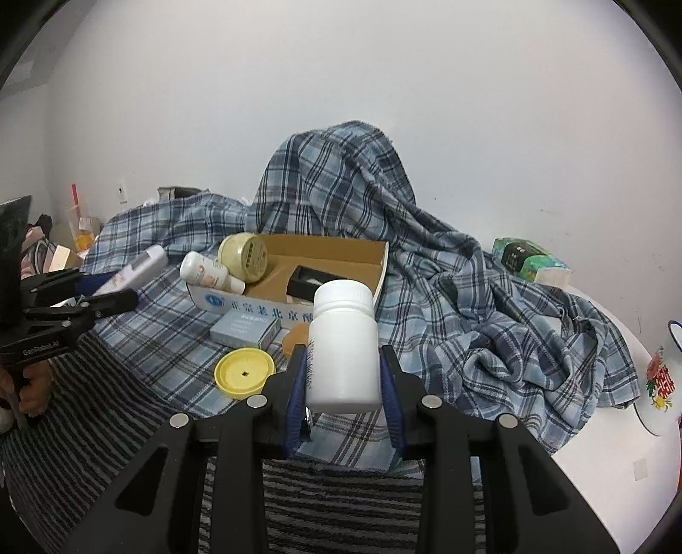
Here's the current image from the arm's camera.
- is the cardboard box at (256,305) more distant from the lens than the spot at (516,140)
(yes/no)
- no
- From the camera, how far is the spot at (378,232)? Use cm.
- Looks like 41.0 cm.
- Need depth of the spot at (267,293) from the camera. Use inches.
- Maybe 13.9 in.
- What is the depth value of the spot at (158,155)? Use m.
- About 0.626 m from the camera.
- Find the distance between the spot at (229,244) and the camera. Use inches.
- The spot at (229,244) sits about 13.4 in away.
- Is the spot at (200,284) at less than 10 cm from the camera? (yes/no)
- no
